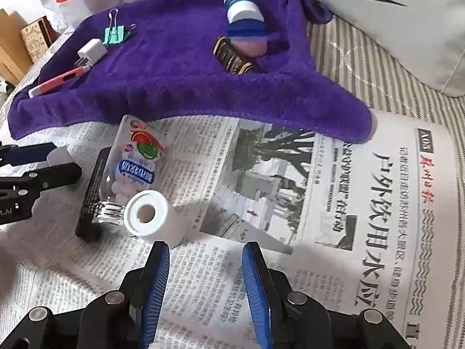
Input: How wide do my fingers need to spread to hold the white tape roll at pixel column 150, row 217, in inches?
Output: The white tape roll at pixel column 150, row 217 measures 1in across.
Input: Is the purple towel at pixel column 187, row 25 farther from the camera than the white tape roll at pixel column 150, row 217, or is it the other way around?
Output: When the purple towel at pixel column 187, row 25 and the white tape roll at pixel column 150, row 217 are compared by camera distance, the farther is the purple towel.
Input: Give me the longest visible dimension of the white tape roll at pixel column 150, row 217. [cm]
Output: Physically, the white tape roll at pixel column 150, row 217 is about 4cm in length.
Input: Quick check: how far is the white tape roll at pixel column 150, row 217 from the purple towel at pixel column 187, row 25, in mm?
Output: The vector from the white tape roll at pixel column 150, row 217 to the purple towel at pixel column 187, row 25 has a length of 254mm.
